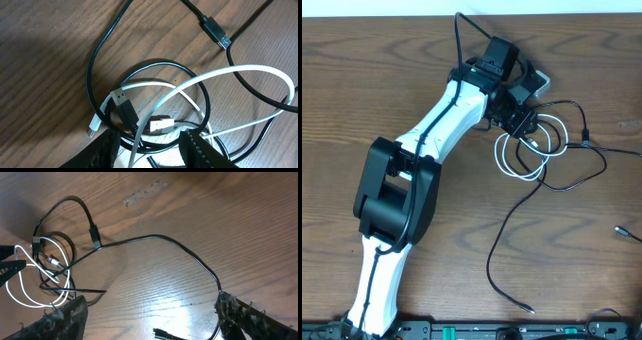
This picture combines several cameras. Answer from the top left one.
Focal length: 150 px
The separation between the fingertips and the black USB plug at (216, 33) measures 5.6 in.
